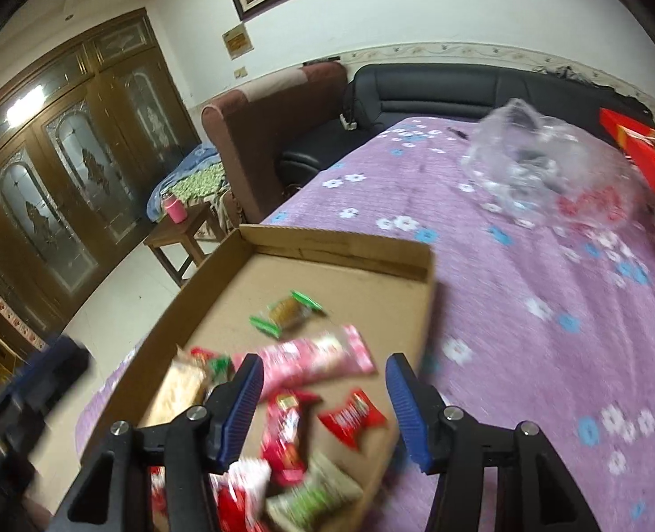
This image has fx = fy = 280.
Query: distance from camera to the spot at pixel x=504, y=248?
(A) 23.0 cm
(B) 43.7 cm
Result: (A)
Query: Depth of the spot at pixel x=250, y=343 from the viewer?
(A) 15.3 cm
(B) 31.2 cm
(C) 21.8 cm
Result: (C)
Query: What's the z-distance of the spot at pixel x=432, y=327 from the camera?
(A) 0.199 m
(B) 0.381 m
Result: (A)
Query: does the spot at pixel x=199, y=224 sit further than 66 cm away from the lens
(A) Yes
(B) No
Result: (A)
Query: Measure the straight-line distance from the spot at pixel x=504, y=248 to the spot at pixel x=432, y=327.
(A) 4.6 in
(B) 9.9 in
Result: (A)
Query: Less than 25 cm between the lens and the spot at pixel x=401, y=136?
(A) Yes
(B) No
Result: (B)
